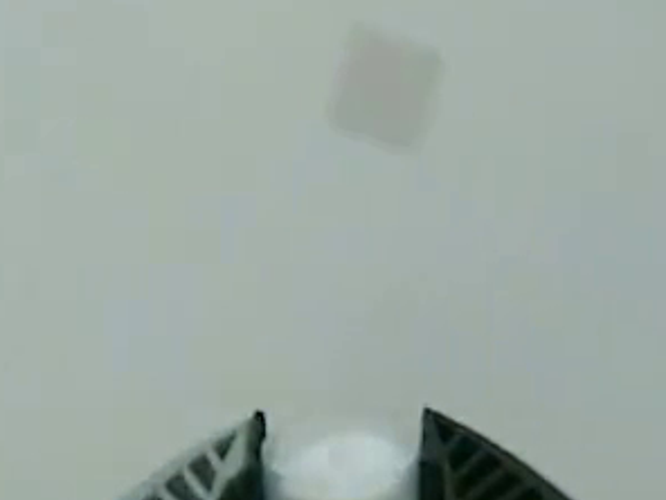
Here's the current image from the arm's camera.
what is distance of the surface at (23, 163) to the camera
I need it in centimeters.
52.4 cm
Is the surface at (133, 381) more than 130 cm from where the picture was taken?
no
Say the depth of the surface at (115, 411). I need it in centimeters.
55.9 cm
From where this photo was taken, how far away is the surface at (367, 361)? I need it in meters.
0.603 m
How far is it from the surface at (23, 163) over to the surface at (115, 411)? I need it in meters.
0.141 m
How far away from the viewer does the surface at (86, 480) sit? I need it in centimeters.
56.1 cm
